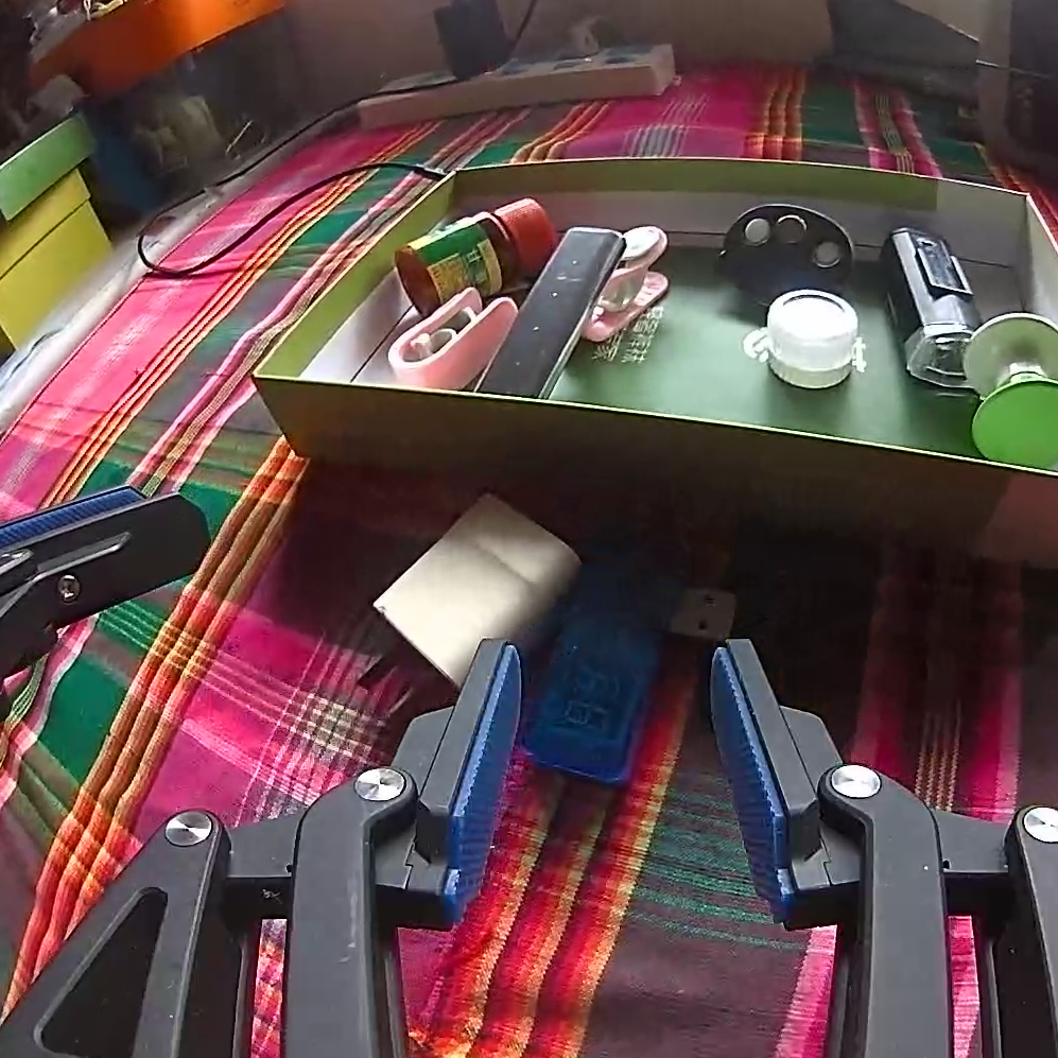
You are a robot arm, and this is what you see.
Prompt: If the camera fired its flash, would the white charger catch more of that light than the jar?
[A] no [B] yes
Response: B

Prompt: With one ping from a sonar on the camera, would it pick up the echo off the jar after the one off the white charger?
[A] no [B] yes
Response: B

